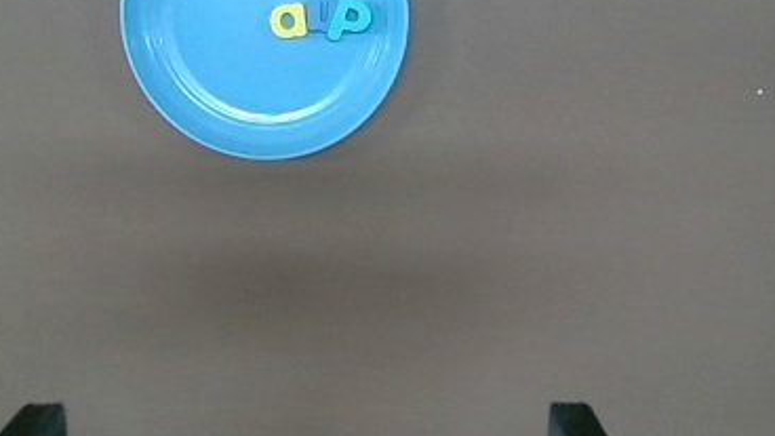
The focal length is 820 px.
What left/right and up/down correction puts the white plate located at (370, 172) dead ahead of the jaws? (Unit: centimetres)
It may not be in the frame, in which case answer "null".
null
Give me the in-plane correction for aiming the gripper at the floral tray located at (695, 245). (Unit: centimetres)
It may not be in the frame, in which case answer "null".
null
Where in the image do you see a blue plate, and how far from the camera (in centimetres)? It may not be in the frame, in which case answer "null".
(207, 74), 58.2 cm
